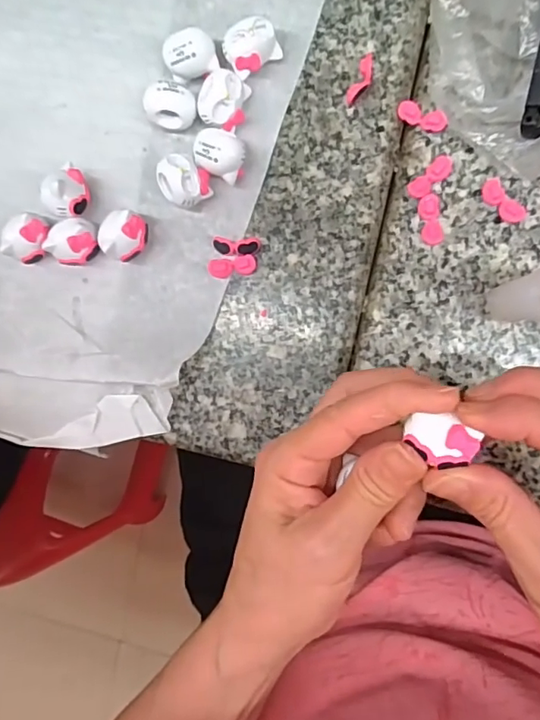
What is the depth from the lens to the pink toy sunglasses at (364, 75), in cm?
26.2
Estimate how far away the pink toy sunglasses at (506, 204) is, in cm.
26.0
